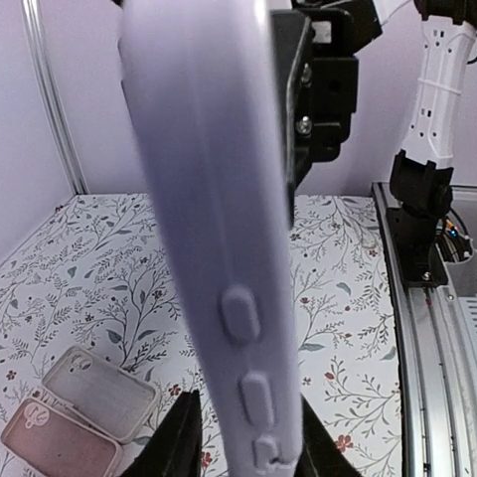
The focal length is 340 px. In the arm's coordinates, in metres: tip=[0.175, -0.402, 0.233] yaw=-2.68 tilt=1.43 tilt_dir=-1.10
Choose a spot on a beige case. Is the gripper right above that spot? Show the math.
Beige case: at (101, 391)
Where the gripper would land: below the image
Error right in the image ≈ -0.181 m
Error up in the image ≈ 0.135 m
Image right, in the arm's axes = (cos(yaw), sin(yaw)) = (cos(-2.68), sin(-2.68)) = (-0.895, -0.445)
Image up, in the arm's axes = (-sin(yaw), cos(yaw)) = (0.445, -0.895)
Move = error right × image right + error up × image up = -0.181 × (-0.895, -0.445) + 0.135 × (0.445, -0.895) = (0.222, -0.040) m
Goal = tip + move = (0.175, -0.402) + (0.222, -0.040) = (0.397, -0.442) m
Distance to move = √(0.222² + (-0.040)²) = 0.226 m
Lined up (within 0.02 m)? 0.226 ≥ 0.02, so no
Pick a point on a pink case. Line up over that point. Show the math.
Pink case: at (59, 437)
Where the gripper would land: below the image
Error right in the image ≈ -0.217 m
Error up in the image ≈ 0.067 m
Image right, in the arm's axes = (cos(yaw), sin(yaw)) = (cos(-2.68), sin(-2.68)) = (-0.895, -0.445)
Image up, in the arm's axes = (-sin(yaw), cos(yaw)) = (0.445, -0.895)
Move = error right × image right + error up × image up = -0.217 × (-0.895, -0.445) + 0.067 × (0.445, -0.895) = (0.224, 0.037) m
Goal = tip + move = (0.175, -0.402) + (0.224, 0.037) = (0.399, -0.365) m
Distance to move = √(0.224² + 0.037²) = 0.227 m
Lined up before moving (within 0.02 m)? 0.227 ≥ 0.02, so no
